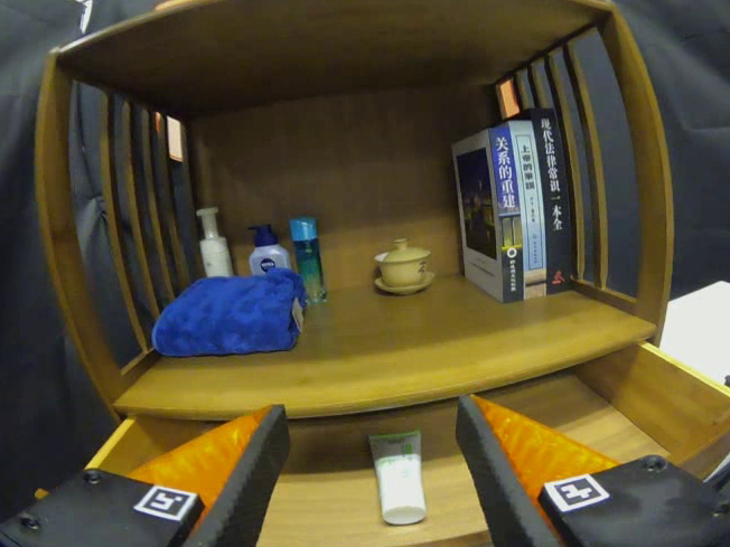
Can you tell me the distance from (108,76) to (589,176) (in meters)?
0.59

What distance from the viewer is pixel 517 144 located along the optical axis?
409 millimetres

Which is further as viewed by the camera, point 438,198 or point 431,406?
point 438,198

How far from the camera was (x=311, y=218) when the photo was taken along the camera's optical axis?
0.56 meters

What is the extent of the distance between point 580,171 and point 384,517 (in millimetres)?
497

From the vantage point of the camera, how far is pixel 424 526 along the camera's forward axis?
24.2 centimetres

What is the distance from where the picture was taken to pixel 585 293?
1.394ft

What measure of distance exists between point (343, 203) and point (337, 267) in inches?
5.09

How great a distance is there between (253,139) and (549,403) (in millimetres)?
648

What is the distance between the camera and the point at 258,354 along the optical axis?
394mm

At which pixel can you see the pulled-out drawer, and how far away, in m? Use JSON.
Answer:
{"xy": [652, 397], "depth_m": 0.273}

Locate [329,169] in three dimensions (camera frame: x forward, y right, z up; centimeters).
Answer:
(60.0, -6.1, 20.3)

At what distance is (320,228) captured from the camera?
0.62m

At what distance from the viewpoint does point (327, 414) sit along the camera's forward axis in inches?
11.11

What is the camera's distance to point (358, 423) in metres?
0.42

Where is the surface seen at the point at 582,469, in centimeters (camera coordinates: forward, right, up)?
(7.6, 6.2, -6.5)

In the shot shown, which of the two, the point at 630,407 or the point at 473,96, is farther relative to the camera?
the point at 473,96
